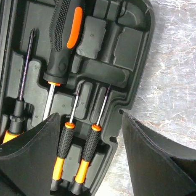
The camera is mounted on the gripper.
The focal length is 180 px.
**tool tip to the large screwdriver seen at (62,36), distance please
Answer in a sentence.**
Measured from the fingertips, the large screwdriver seen at (62,36) is 3.4 inches away.

